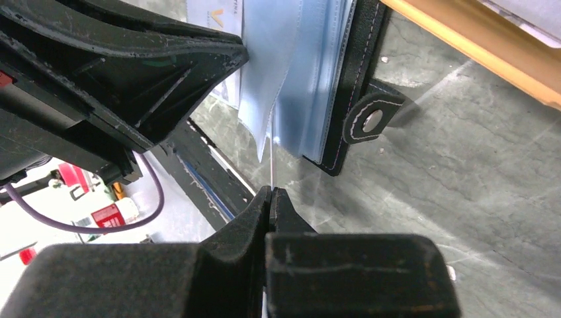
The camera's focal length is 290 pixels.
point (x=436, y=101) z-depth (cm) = 12
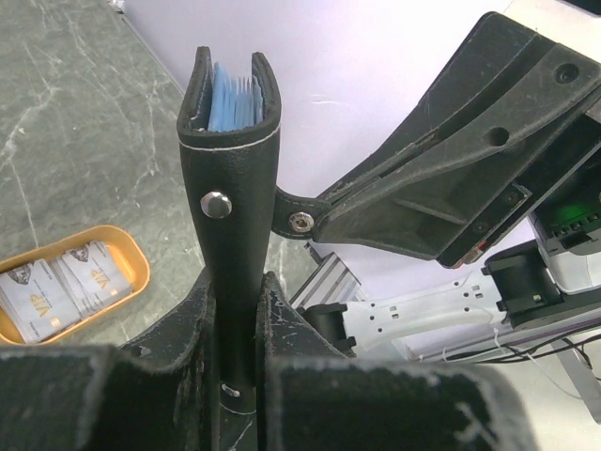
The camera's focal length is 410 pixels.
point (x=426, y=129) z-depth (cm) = 17
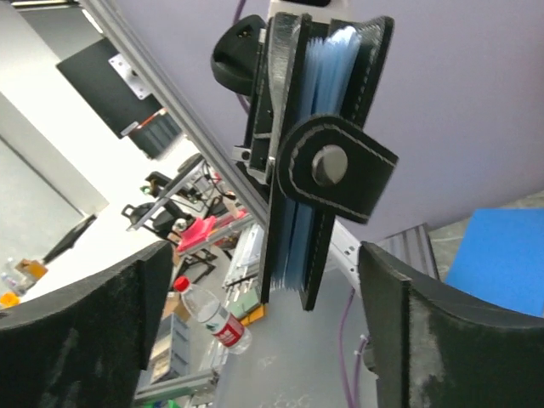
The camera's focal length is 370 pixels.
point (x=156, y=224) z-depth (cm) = 290
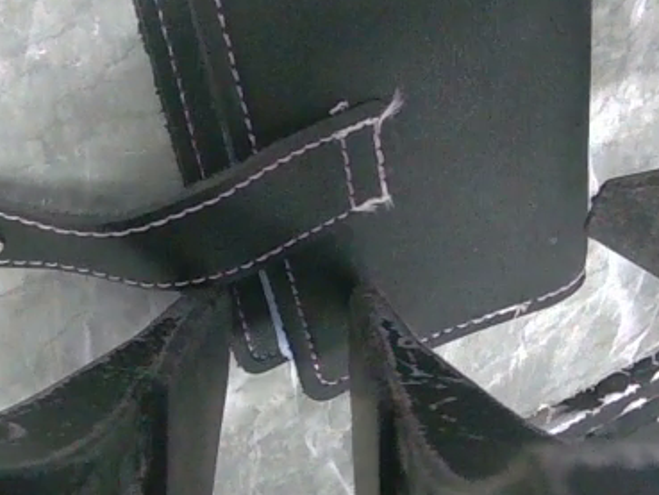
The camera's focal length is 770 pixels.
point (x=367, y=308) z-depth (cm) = 12
